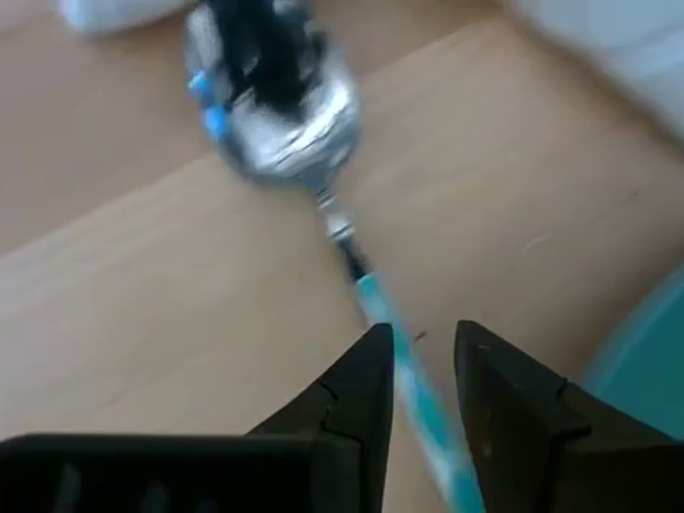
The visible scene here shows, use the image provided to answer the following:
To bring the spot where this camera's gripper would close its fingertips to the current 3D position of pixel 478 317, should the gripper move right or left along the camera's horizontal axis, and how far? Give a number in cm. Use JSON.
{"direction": "right", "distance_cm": 2.4}

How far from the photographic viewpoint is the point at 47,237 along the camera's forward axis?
12.3cm

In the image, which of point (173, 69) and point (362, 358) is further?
point (173, 69)

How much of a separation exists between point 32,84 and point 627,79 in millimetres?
157

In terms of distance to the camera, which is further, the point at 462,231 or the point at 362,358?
the point at 462,231

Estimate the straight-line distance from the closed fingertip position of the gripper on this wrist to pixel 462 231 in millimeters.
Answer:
42

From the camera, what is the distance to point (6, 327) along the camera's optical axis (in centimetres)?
12.4

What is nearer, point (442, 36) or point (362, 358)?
point (362, 358)

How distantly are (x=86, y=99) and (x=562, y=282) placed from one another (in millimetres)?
143

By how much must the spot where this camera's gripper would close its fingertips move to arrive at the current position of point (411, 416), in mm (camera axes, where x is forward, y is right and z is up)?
(27, 4, -28)

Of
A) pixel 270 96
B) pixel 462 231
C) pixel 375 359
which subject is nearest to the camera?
pixel 375 359

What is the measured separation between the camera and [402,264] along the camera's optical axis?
0.133 meters

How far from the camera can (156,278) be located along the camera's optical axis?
0.126 m

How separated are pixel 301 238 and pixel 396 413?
59mm

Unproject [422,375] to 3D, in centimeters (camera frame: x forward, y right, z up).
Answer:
(13.5, 2.4, -3.5)

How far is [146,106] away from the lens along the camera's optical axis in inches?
4.85

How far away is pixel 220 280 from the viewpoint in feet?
0.421

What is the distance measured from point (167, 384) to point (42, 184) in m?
0.061

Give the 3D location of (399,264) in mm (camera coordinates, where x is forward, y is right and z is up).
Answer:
(133, 17, -2)

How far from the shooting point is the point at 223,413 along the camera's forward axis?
0.429 ft

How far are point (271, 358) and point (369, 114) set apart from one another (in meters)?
0.074

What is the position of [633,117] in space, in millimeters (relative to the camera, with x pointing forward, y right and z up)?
(138, 91, 43)

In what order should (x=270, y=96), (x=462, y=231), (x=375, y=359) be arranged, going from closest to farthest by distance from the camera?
(x=375, y=359)
(x=270, y=96)
(x=462, y=231)

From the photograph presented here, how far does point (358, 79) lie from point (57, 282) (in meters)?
0.097

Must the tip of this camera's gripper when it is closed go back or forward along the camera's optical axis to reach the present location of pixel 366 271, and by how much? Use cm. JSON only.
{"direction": "forward", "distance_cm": 2.2}

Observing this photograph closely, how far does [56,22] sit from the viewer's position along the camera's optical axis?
0.120 m

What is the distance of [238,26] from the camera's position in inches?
4.43
